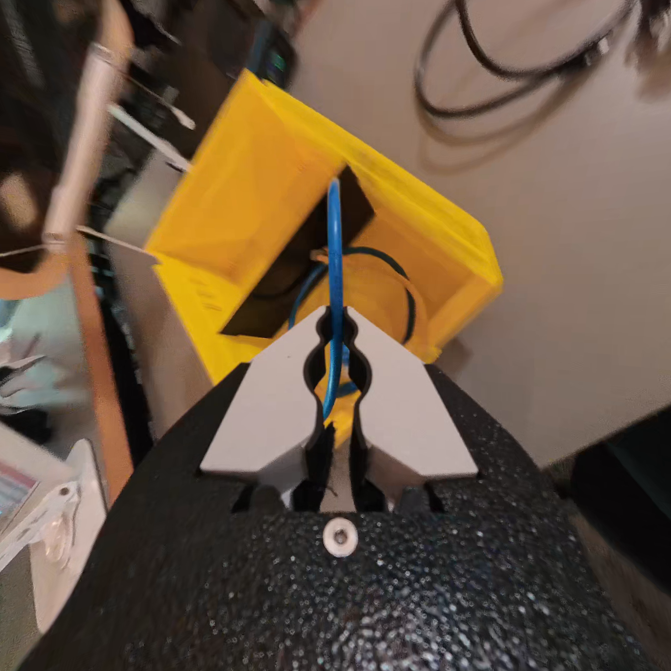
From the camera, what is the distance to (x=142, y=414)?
48.2cm

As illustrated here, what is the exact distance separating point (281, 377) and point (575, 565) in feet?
0.246

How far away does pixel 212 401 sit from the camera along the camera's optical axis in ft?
0.262

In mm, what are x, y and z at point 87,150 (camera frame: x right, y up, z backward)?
(-251, 188, -294)

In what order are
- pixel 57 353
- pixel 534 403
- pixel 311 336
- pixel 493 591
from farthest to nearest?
1. pixel 57 353
2. pixel 534 403
3. pixel 311 336
4. pixel 493 591

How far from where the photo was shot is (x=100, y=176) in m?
2.128

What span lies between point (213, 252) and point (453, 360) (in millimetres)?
315

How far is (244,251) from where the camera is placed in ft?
1.289

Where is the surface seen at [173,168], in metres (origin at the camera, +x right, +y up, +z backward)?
(-0.279, 0.289, -0.501)

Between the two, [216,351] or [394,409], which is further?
[216,351]

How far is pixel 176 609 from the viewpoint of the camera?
1.62 inches

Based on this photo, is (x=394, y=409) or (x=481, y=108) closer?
(x=394, y=409)

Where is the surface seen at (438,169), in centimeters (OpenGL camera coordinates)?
(9.9, 15.9, -27.6)

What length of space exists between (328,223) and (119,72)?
35.6 cm

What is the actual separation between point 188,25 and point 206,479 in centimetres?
66.5

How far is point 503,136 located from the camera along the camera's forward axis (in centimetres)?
25.0

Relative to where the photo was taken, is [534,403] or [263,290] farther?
[263,290]

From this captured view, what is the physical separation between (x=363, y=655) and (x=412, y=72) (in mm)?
423

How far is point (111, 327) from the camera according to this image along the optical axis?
22.04 inches

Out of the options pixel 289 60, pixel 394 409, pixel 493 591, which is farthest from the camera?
pixel 289 60

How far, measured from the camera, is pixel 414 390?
3.28 inches

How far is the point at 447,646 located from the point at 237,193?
39.1cm

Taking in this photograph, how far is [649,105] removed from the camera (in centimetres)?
20.3
